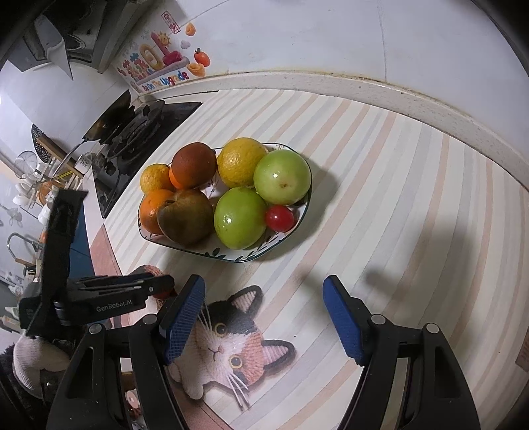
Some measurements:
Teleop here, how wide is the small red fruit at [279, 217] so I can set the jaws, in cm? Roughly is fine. 3
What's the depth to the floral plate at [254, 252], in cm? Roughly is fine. 20
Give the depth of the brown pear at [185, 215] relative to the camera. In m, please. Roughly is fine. 0.20
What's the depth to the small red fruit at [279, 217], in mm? 184
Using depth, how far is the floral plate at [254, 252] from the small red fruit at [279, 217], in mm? 42
